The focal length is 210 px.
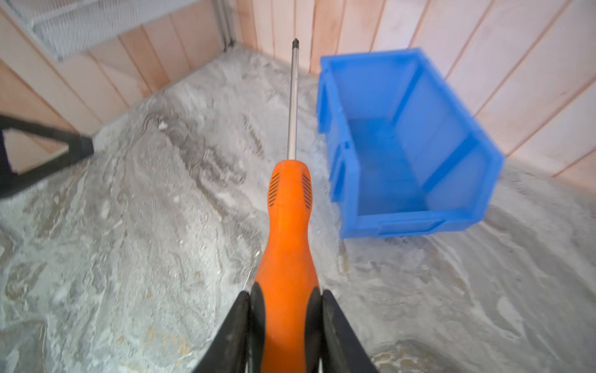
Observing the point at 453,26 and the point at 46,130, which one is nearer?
the point at 46,130

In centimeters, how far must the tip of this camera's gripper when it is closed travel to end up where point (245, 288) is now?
18.9

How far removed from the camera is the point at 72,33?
1.237 ft

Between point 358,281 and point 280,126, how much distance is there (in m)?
0.284

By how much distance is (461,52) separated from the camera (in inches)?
12.85

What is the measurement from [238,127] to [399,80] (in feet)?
0.965

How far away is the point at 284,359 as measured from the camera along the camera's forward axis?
68 mm

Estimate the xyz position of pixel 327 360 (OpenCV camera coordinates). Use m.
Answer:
(0.015, 0.057, 0.071)

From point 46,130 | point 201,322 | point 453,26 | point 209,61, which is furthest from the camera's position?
point 209,61

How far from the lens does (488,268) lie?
25.5cm

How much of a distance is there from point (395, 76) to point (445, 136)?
12.7 cm

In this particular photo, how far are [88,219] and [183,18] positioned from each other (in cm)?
47.6

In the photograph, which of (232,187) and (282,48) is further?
(282,48)

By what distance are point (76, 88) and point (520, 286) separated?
0.798m

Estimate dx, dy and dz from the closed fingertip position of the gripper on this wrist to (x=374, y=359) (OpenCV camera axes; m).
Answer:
(0.095, 0.123, 0.123)

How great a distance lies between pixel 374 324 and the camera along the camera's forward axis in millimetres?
234

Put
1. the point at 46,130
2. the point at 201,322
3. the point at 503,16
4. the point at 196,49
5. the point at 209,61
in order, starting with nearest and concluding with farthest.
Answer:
the point at 46,130 → the point at 201,322 → the point at 503,16 → the point at 196,49 → the point at 209,61

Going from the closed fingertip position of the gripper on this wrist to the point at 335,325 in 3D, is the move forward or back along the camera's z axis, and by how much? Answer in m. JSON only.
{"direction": "back", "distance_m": 0.024}

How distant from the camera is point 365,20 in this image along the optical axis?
0.383m

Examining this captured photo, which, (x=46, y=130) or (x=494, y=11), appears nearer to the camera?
(x=46, y=130)

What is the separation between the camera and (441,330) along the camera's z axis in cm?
22.7

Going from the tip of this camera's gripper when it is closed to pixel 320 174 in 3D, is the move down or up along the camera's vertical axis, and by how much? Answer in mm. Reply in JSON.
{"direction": "up", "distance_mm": 62}

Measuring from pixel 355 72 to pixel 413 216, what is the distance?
0.219 m

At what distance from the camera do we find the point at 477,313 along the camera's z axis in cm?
23.3

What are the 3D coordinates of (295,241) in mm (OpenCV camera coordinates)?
(4, 24, 89)

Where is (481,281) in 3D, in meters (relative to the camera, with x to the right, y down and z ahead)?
(0.235, 0.111, 0.249)

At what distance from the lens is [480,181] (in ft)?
0.721
